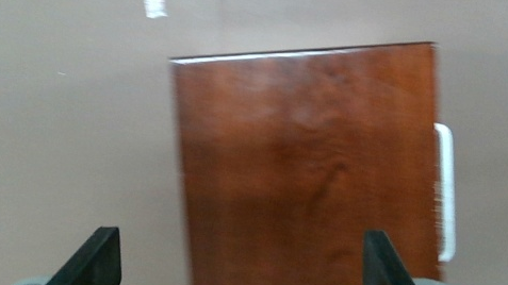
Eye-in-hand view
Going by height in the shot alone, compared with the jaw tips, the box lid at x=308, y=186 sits higher.
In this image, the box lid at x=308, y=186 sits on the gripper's right.
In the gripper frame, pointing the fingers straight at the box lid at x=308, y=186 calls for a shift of 49 mm right and 60 mm down.
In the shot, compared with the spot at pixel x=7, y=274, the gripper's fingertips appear higher.
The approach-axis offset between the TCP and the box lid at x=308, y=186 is 234 mm.
